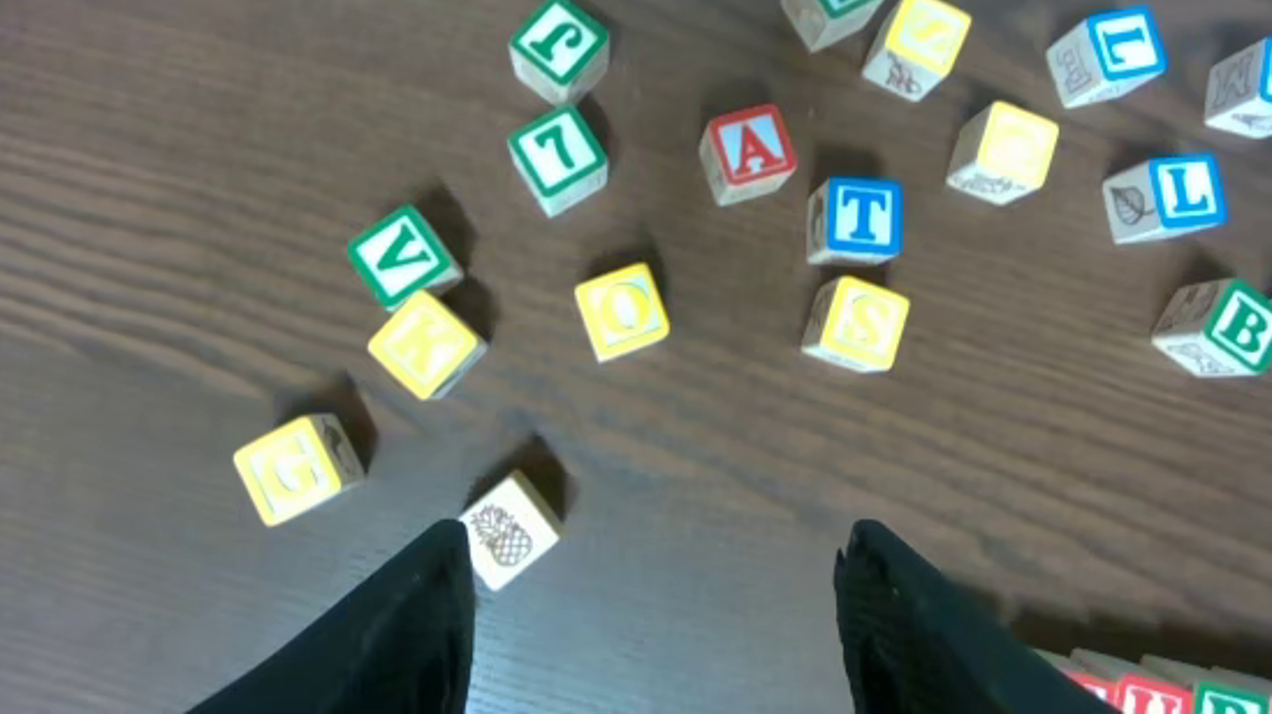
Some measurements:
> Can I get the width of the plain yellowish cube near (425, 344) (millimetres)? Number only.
34
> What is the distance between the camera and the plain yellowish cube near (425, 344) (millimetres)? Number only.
280
